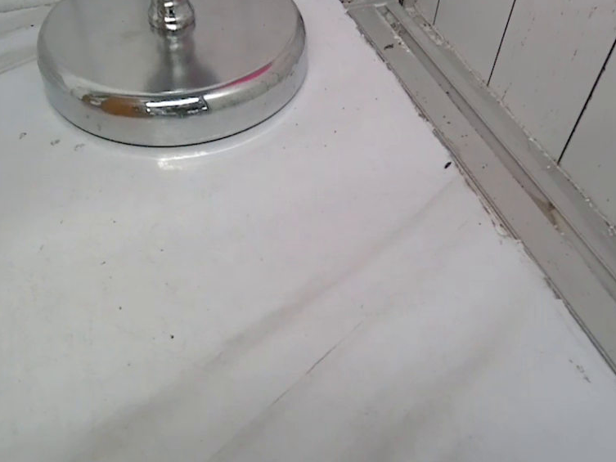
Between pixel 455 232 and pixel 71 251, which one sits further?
pixel 455 232

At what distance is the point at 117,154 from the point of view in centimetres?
27.4

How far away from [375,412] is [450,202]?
0.11m

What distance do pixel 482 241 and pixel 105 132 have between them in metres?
0.19

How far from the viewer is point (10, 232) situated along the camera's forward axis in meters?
0.23

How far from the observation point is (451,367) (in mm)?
206

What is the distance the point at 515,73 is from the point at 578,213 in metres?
0.12

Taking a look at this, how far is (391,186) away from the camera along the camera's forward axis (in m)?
0.27

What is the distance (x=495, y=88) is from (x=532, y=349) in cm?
21.1

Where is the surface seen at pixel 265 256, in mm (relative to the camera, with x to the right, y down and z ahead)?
(-19, 11, 235)

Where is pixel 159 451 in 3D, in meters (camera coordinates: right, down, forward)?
(-0.049, 0.068, 0.176)

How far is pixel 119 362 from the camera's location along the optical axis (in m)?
0.20

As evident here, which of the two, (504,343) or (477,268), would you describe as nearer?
(504,343)

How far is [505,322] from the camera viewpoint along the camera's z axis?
0.22 meters

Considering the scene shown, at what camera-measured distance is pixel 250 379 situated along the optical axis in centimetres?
19.6

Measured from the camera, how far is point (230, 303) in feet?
0.71

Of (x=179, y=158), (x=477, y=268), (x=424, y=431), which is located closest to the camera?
(x=424, y=431)
